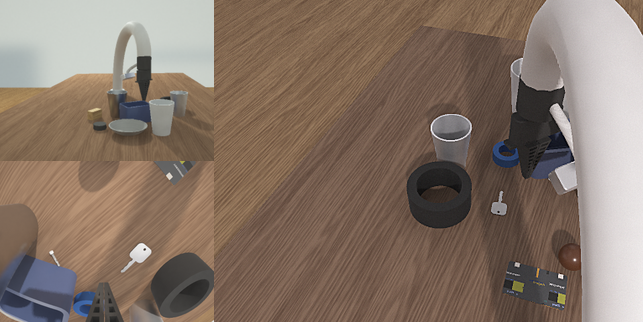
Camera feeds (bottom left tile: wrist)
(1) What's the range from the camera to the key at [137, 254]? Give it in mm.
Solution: The key at [137, 254] sits about 162 mm away.
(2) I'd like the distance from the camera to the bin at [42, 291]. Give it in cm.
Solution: 11.9 cm, roughly.
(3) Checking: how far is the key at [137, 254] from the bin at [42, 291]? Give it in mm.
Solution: 128 mm or so.
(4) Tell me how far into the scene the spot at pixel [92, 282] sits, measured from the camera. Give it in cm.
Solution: Maybe 18.3 cm.
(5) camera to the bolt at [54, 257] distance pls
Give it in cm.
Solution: The bolt at [54, 257] sits about 15.7 cm away.
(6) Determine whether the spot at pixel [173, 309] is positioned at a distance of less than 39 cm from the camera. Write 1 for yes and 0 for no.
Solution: 1
